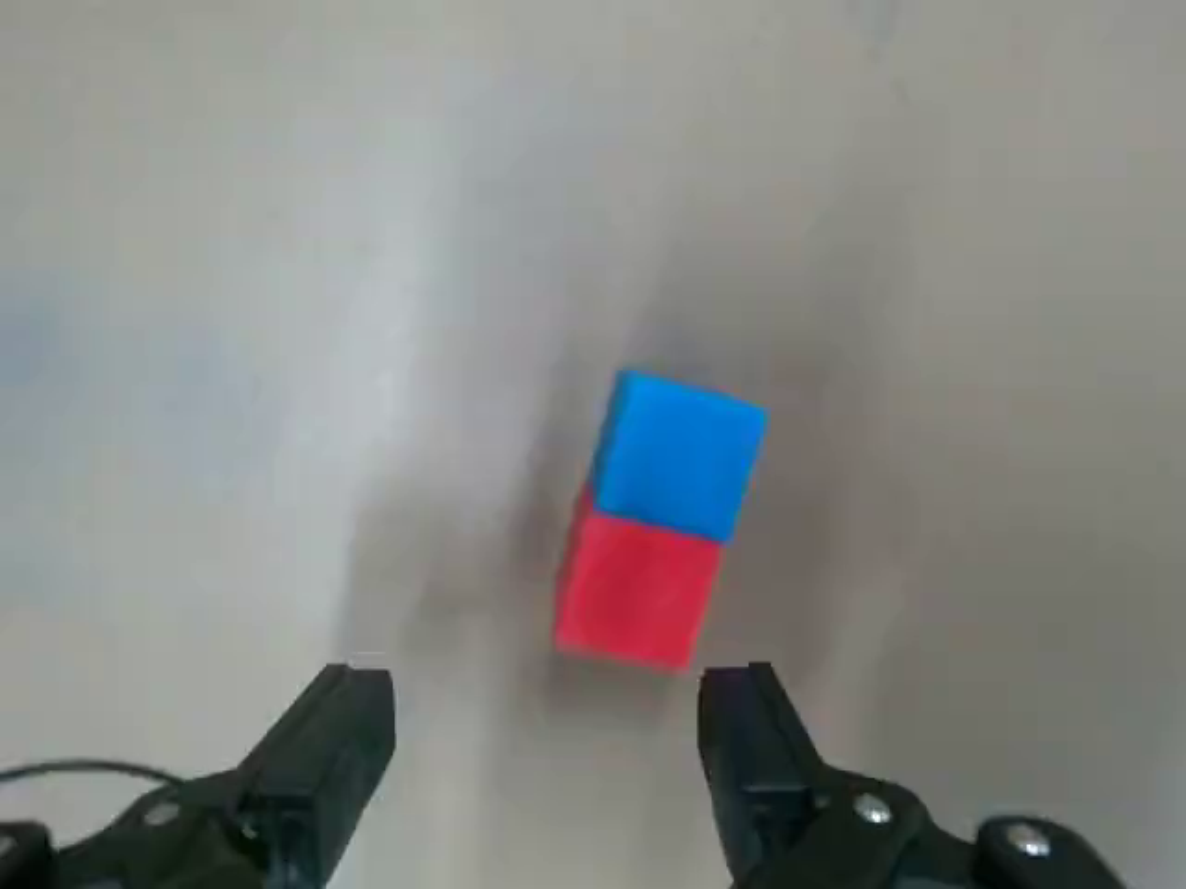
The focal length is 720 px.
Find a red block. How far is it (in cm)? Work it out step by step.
Position in the image: (636, 582)
Endpoints: (564, 568), (704, 610)
Apparent size = sqrt((704 - 564)^2 + (610 - 568)^2) = 146 px
Actual size: about 3.7 cm
Distance from the camera = focal length * actual size / apparent size = 720 * 3.7 / 146 = 18.2 cm
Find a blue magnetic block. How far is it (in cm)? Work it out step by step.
Position in the image: (677, 452)
Endpoints: (658, 524), (694, 388)
Apparent size = sqrt((694 - 658)^2 + (524 - 388)^2) = 141 px
Actual size: about 3.4 cm
Distance from the camera = focal length * actual size / apparent size = 720 * 3.4 / 141 = 17.4 cm
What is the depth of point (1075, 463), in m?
0.220
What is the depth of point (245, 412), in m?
0.198
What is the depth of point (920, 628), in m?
0.222
